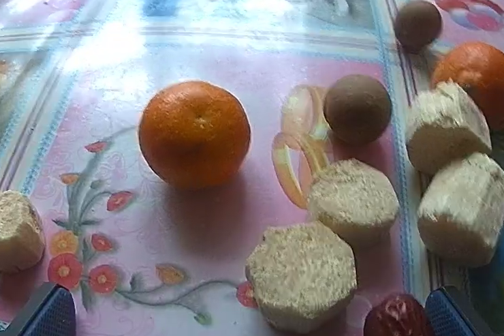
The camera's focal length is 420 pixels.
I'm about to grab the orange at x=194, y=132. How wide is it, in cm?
Around 3.3 centimetres across.
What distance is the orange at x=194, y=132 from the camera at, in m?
Close to 0.115 metres.
